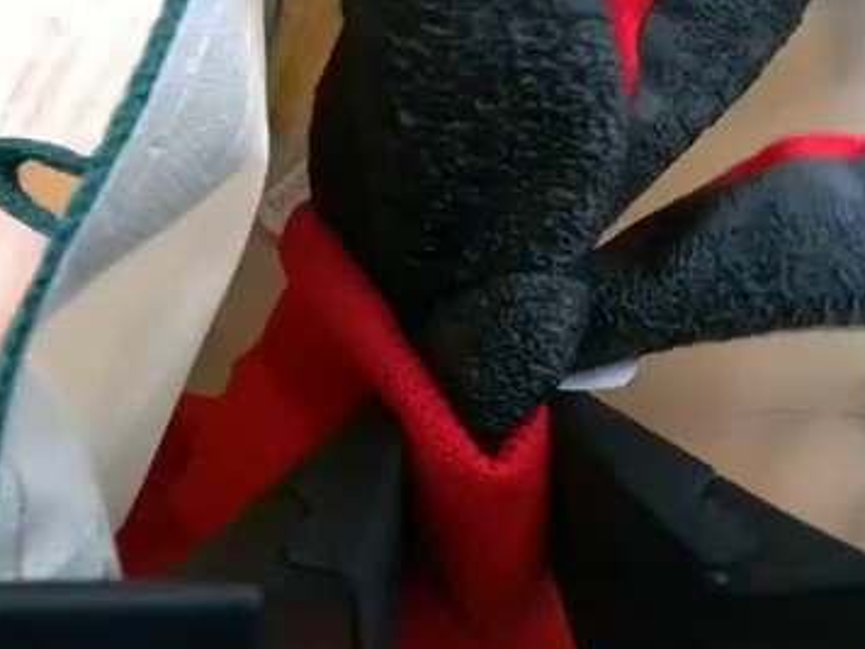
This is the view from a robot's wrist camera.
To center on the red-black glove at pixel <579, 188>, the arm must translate right.
